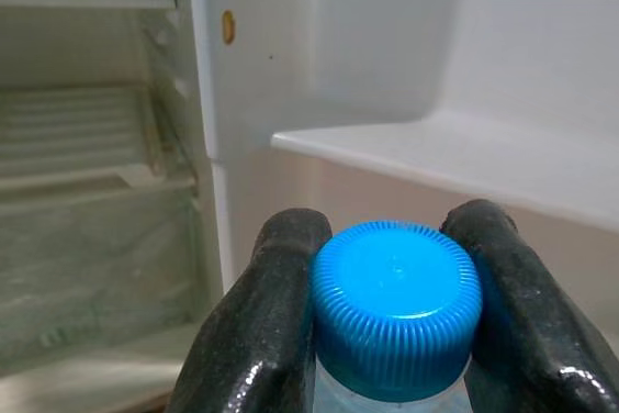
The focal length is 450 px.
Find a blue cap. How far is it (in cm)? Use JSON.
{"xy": [398, 303], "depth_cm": 7.0}
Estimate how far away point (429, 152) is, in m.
0.22
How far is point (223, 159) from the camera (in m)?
0.23
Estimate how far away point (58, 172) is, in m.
0.42
